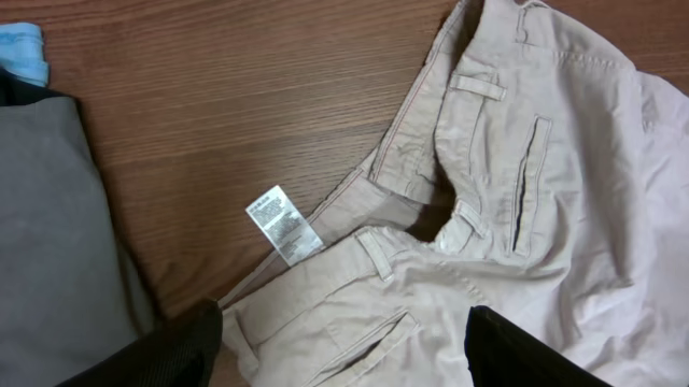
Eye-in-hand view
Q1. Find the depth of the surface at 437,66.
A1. 343 mm

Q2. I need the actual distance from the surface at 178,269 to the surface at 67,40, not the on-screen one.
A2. 215 mm

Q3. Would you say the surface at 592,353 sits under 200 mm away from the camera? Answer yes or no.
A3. No

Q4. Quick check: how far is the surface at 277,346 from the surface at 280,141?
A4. 188 mm

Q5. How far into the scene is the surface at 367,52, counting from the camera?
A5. 333 mm

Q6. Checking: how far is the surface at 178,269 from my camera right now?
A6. 305 mm

